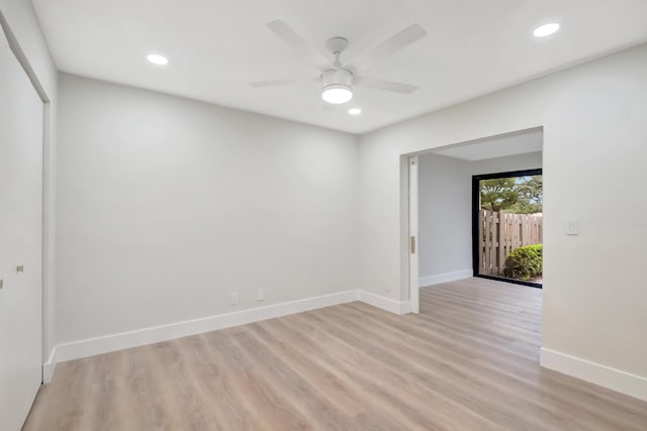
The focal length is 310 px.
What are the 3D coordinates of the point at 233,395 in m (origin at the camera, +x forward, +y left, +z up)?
(2.31, 0.67, -1.32)

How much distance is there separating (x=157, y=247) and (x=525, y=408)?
134 inches

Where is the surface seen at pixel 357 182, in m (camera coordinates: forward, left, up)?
(4.88, -0.53, 0.52)

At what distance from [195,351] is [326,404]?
1495mm

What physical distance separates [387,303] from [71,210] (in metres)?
3.72

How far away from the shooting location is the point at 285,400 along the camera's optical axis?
7.36 ft

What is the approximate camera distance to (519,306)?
4480mm

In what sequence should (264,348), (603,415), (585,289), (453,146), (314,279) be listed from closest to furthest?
(603,415) < (585,289) < (264,348) < (453,146) < (314,279)

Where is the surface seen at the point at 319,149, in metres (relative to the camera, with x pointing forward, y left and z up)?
(4.48, 0.05, 0.94)

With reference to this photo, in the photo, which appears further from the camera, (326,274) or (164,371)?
(326,274)

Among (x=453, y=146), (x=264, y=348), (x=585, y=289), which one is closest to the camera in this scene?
(x=585, y=289)

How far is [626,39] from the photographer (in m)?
2.23

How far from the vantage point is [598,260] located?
2.46 metres

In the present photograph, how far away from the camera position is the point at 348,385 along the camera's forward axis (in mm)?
2436

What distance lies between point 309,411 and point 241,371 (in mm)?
797

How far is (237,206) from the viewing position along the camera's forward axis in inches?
147

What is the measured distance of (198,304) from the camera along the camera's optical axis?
3.47 m

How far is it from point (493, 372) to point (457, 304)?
6.90 feet

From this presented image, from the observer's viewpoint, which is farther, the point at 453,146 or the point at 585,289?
the point at 453,146

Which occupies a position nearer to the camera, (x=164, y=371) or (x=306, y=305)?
(x=164, y=371)

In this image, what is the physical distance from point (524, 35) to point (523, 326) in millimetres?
3102

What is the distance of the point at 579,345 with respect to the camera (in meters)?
2.55

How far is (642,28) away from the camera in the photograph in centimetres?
210
